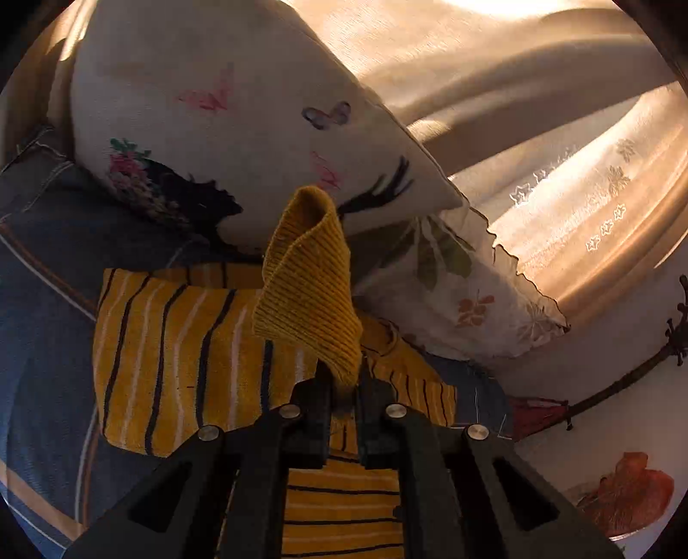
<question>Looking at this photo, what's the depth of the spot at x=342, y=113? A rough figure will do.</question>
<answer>About 11 cm from the camera.</answer>
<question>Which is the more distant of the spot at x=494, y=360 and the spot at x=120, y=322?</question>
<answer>the spot at x=494, y=360</answer>
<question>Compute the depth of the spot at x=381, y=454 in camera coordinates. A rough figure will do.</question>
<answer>7 cm or so.</answer>
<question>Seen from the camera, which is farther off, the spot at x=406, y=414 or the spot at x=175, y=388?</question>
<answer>The spot at x=175, y=388 is further.</answer>
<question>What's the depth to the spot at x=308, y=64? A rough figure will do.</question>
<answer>Looks like 9 cm.</answer>
